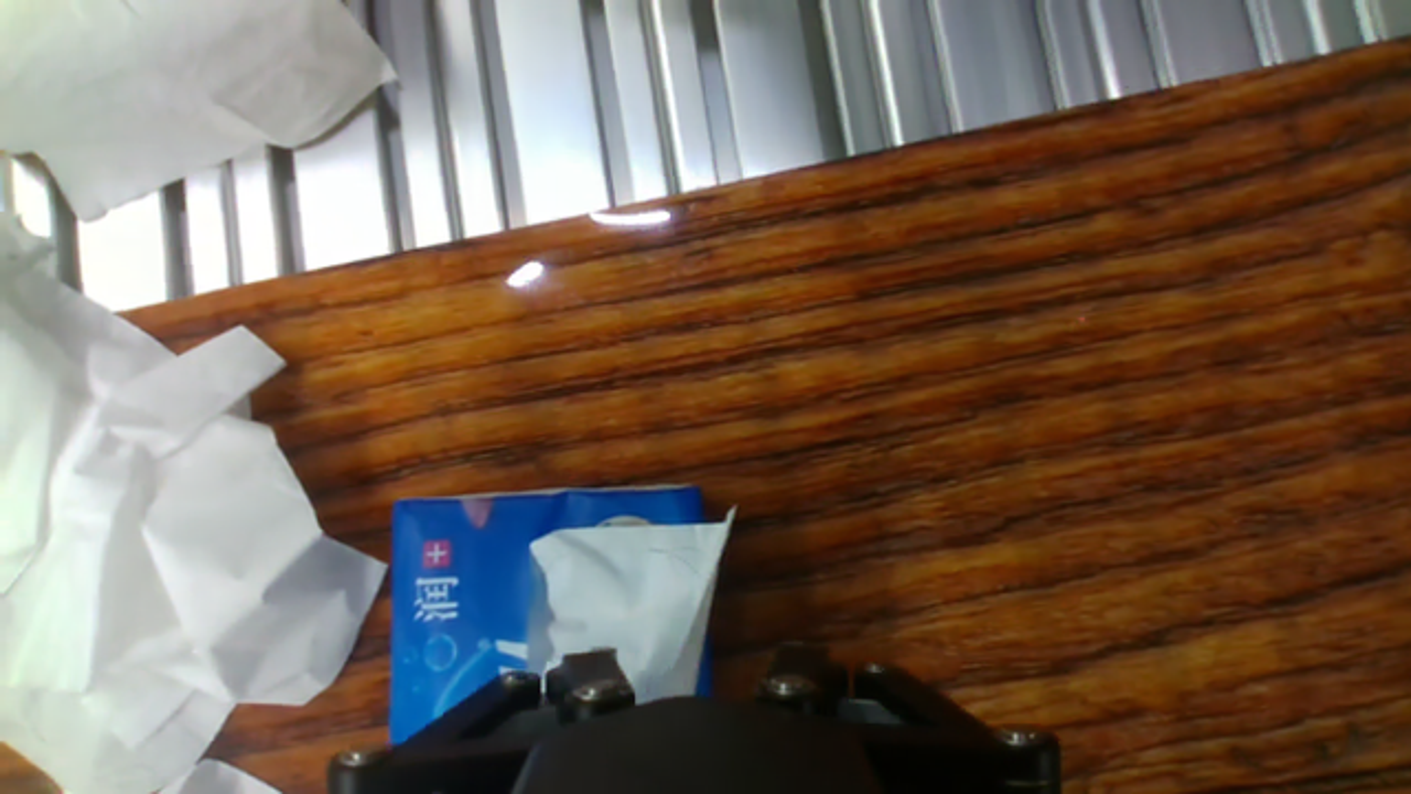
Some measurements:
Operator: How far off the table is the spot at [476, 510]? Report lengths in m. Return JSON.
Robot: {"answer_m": 0.05}
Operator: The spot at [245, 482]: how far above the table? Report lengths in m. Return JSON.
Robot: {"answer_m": 0.03}
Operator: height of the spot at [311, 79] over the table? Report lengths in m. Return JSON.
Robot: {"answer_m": 0.02}
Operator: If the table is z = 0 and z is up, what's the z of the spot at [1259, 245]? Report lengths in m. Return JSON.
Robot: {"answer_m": 0.00}
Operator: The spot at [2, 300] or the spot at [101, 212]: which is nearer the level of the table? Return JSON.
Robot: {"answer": "spot at [101, 212]"}
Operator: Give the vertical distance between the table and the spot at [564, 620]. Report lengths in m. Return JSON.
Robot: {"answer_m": 0.05}
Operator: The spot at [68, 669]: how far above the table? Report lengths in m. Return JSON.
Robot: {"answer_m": 0.03}
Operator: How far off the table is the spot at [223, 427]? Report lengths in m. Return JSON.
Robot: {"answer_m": 0.02}
